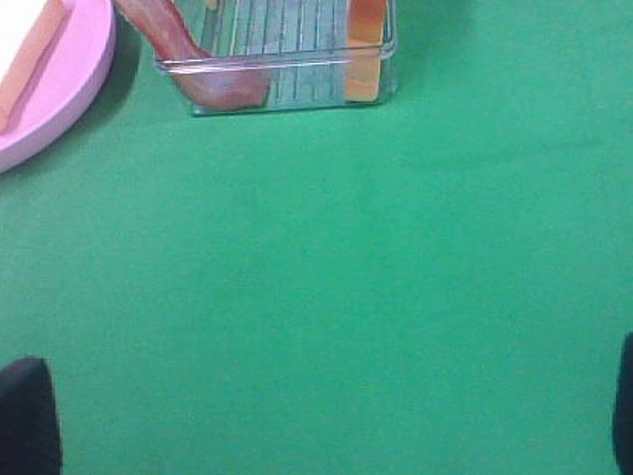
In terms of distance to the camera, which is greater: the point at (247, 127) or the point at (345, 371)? The point at (247, 127).
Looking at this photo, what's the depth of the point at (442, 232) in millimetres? 376 millimeters.
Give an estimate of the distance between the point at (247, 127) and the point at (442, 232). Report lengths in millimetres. 128 millimeters.
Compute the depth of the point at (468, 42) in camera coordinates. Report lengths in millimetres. 442 millimeters.
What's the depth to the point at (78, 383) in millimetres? 361 millimeters.
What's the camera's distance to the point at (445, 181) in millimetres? 392 millimeters.
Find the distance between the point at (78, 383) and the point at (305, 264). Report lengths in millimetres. 119 millimeters.
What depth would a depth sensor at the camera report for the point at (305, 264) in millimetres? 377 millimeters.
